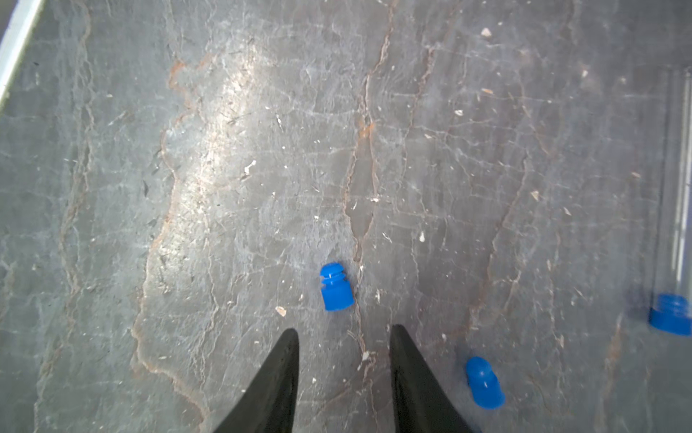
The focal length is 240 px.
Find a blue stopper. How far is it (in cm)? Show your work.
Location: (488, 396)
Opposite edges: (471, 388), (496, 377)
Size in pixels = √((496 − 471)² + (388 − 377)²) = 27 px
True size ≈ 1.5 cm
Depth = focal length × true size ÷ size in pixels = 240 × 1.5 ÷ 27 = 13.3 cm
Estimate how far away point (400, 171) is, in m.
0.139
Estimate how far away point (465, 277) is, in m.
0.146
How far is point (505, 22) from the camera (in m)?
0.143
